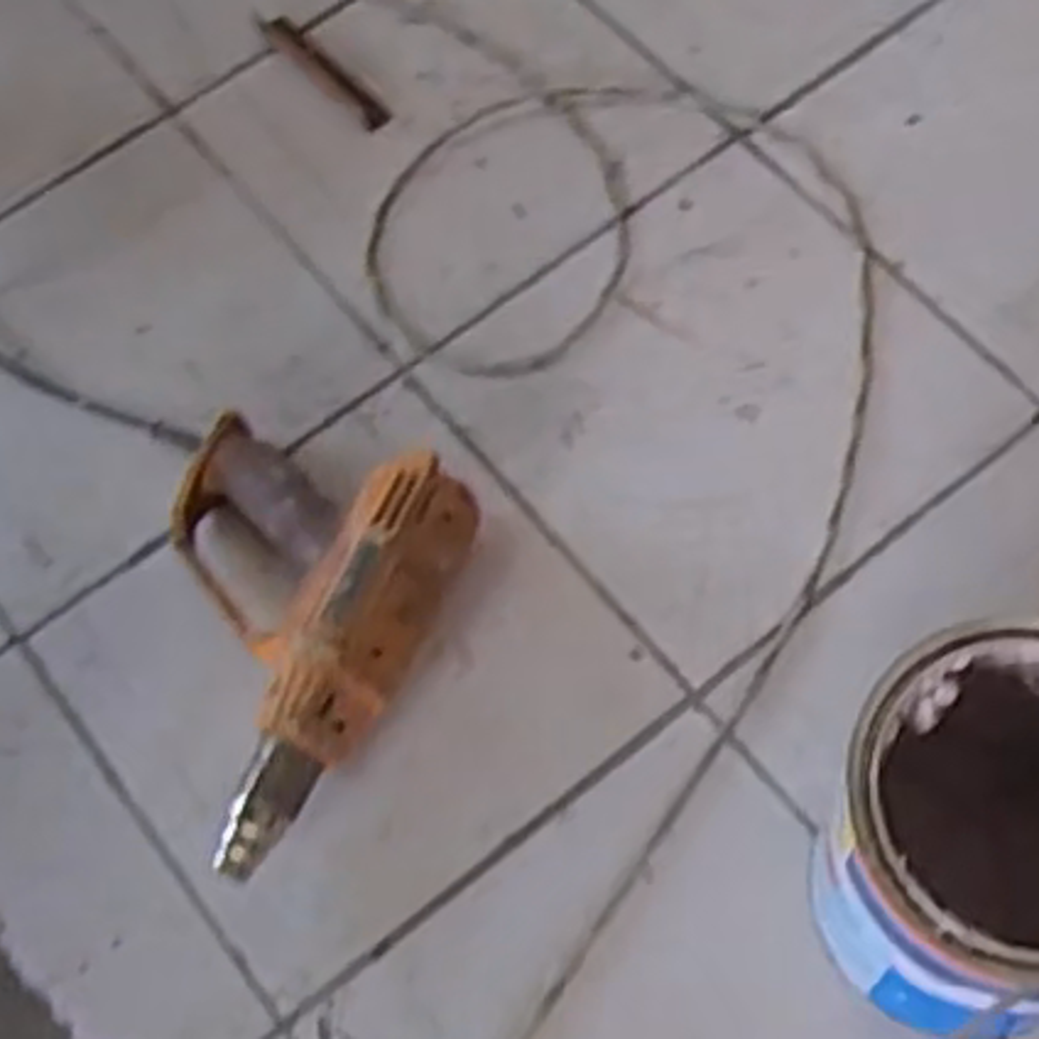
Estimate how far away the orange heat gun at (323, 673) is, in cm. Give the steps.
Edges: (430, 451), (214, 869)
Real size ≈ 28.5 cm
Apparent size = √((430 − 214)² + (869 − 451)²) = 471 px
Focal length ≈ 1460 px
Distance = focal length × real size / apparent size = 1460 × 28.5 / 471 = 88.3 cm
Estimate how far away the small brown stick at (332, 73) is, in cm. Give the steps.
Edges: (267, 19), (385, 125)
Real size ≈ 12.3 cm
Apparent size = √((385 − 267)² + (125 − 19)²) = 159 px
Distance = focal length × real size / apparent size = 1460 × 12.3 / 159 = 112.9 cm
